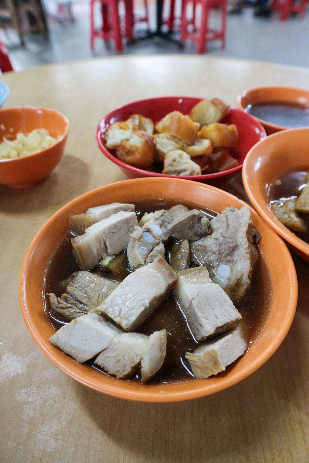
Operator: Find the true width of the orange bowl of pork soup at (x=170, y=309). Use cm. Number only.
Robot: 17.2
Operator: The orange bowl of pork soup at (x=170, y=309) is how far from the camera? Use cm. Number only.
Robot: 22.2
